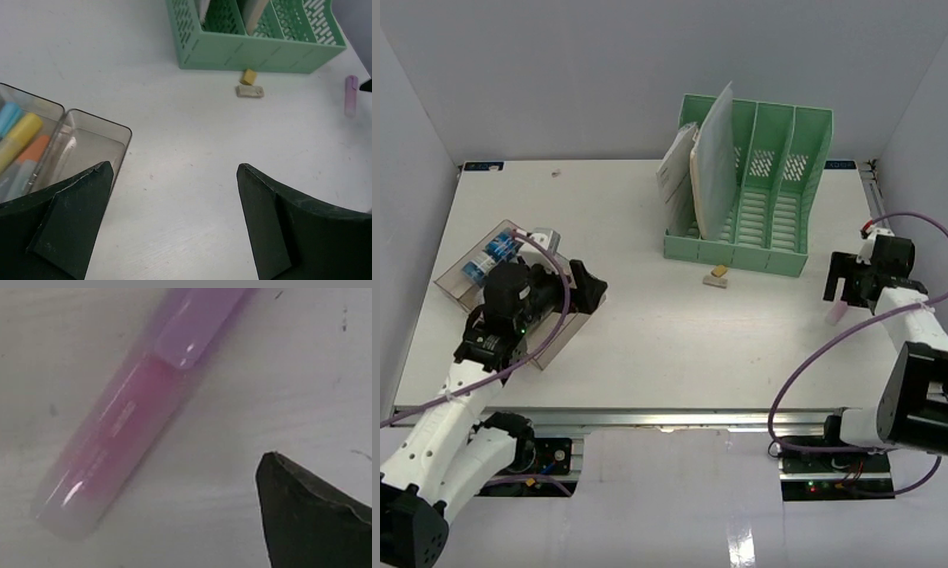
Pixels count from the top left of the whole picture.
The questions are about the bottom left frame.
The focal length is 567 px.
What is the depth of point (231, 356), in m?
0.20
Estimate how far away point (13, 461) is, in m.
0.21
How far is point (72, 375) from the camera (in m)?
0.20
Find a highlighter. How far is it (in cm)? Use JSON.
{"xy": [150, 388], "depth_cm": 19.2}
